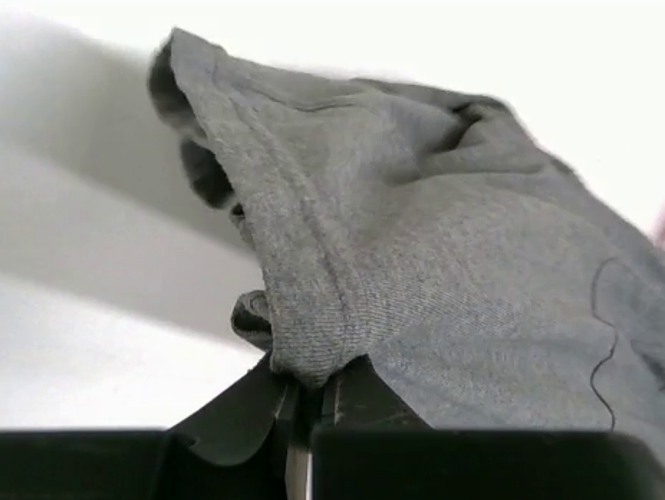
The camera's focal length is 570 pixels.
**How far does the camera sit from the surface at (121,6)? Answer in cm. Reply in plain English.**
The estimated depth of the surface at (121,6) from the camera is 29.1 centimetres.

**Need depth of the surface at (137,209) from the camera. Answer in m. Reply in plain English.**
The estimated depth of the surface at (137,209) from the camera is 0.335 metres.

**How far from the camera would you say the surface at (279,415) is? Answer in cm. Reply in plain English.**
The surface at (279,415) has a depth from the camera of 8.5 centimetres.

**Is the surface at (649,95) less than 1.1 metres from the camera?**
yes

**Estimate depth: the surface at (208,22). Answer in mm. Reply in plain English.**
The surface at (208,22) sits 316 millimetres from the camera.

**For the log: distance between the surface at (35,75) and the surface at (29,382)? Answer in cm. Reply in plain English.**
The distance of the surface at (35,75) from the surface at (29,382) is about 18.1 centimetres.

